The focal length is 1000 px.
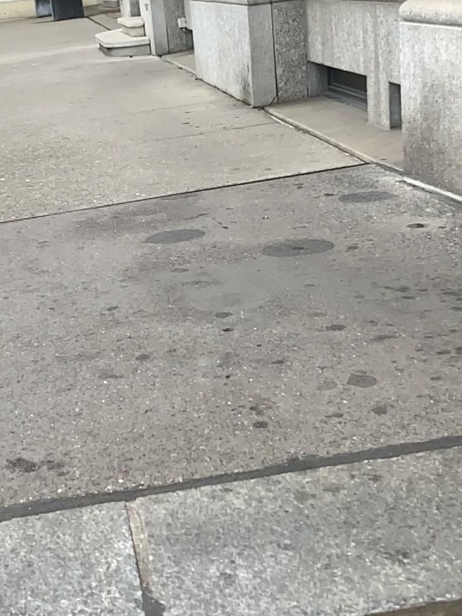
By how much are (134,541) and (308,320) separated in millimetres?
915

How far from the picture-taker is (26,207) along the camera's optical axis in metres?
3.82

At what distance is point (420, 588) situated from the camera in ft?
4.00

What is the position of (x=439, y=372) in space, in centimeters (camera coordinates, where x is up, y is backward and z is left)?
(-11, -182, -37)

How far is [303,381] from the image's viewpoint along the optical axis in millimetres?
1841

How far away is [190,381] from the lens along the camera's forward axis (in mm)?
1895

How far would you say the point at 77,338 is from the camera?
2201 millimetres

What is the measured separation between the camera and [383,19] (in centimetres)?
420

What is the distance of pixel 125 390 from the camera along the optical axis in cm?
188

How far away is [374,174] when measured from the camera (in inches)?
147

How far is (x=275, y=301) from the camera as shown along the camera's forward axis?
7.62ft

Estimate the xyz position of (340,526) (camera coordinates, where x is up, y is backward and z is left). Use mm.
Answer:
(-290, -1348, -145)

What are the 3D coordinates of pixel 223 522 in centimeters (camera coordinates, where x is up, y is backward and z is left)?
(-29, -138, 1)
